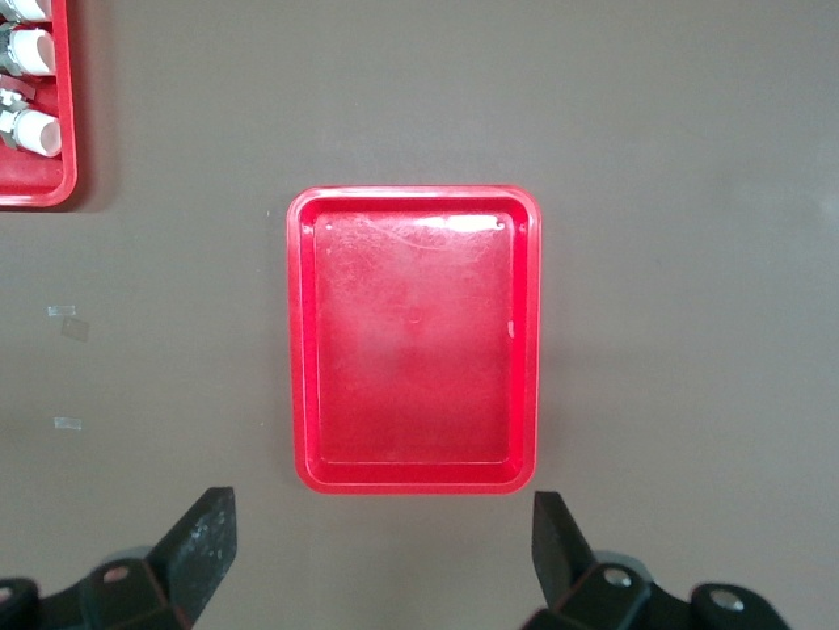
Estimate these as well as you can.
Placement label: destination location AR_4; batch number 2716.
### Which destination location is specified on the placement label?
The specified destination location is AR_4.

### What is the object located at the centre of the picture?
It is an empty, shallow red rectangular tray.

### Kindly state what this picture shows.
The picture shows an overhead view of a grey surface with an empty red tray in the middle, part of a filled red tray in the upper left corner, and black gripper fingers at the bottom.

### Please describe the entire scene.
A shallow, empty red tray rests on a plain grey surface, viewed from above. Part of another red tray, containing several items with white caps, is visible in the upper left corner. Two black gripper fingers extend into view along the bottom edge, and a few small pieces of what looks like clear tape are on the surface at the left.

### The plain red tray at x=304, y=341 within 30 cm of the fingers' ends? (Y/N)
N.

